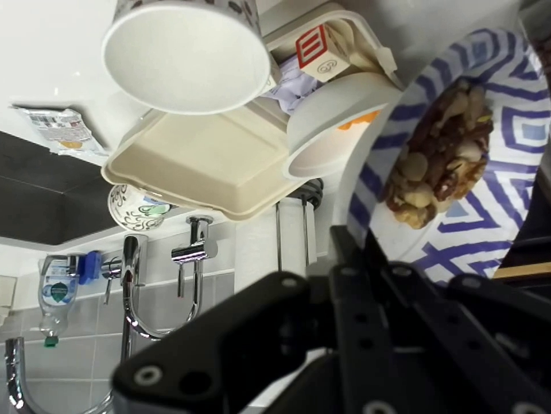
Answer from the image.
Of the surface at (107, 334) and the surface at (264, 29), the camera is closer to the surface at (264, 29).
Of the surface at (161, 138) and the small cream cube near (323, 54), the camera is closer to the small cream cube near (323, 54).
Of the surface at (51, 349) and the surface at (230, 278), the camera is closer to the surface at (230, 278).
